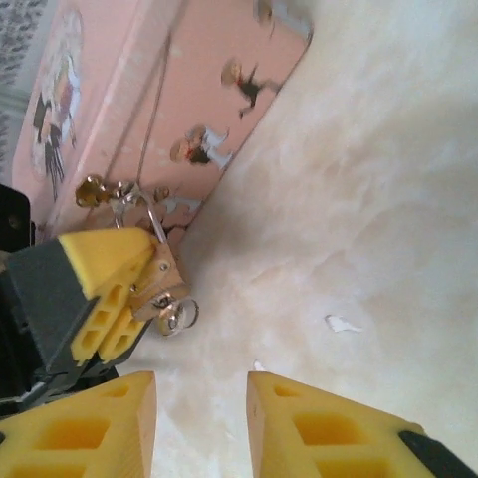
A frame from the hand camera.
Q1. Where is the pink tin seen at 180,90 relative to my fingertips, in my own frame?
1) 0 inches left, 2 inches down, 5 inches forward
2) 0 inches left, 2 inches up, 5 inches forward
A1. 2)

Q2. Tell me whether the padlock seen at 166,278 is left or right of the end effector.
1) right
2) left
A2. 2)

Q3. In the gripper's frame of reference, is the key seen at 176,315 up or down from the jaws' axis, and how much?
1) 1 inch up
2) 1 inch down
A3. 2)

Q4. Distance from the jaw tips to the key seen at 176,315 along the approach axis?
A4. 3 inches

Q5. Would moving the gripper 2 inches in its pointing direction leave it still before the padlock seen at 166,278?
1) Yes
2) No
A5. 1)

